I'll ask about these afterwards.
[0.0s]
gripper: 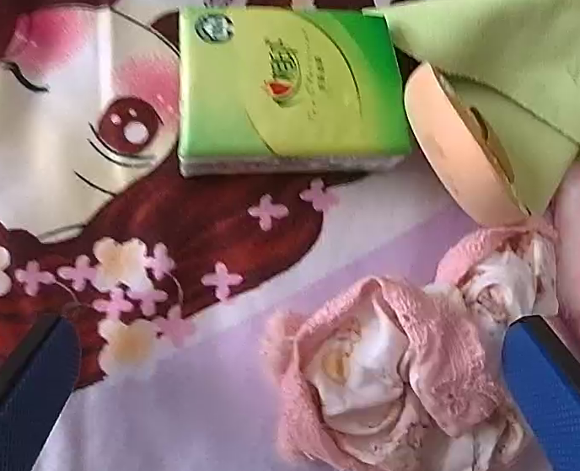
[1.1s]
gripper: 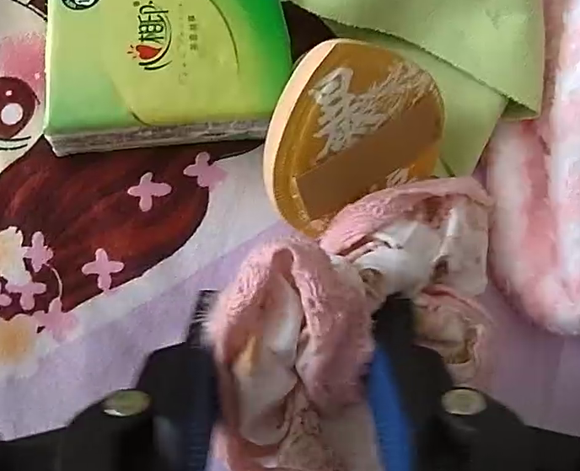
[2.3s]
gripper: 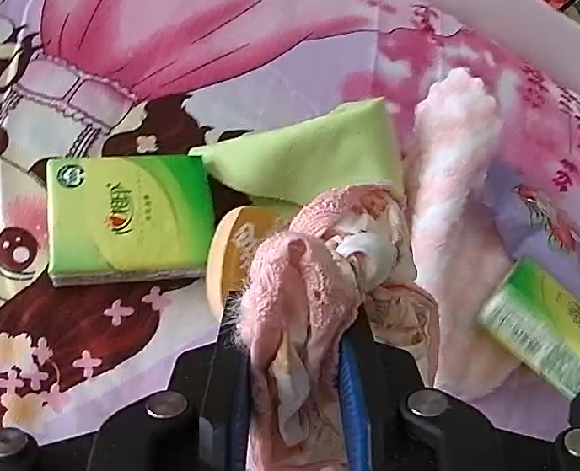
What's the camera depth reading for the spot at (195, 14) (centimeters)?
27.0

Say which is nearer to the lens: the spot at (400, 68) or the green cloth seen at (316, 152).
green cloth seen at (316, 152)

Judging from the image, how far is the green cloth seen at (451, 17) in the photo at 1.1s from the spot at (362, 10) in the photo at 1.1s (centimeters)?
2.6

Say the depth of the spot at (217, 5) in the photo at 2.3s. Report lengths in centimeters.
27.7

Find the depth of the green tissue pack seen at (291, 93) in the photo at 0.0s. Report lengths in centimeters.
13.6

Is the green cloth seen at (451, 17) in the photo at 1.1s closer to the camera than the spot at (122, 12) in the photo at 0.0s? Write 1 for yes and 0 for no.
1

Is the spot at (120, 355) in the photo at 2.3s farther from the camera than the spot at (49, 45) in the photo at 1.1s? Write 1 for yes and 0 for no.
1

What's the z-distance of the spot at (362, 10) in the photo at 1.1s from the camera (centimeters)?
13.7

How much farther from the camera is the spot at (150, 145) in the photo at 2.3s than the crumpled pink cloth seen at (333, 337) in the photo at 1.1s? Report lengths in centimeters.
12.8

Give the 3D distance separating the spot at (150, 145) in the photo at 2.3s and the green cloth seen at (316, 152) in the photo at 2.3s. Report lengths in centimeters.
7.8

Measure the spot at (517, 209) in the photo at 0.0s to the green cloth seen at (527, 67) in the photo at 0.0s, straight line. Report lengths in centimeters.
5.3

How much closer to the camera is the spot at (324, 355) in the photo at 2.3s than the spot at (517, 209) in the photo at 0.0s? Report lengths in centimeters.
2.3

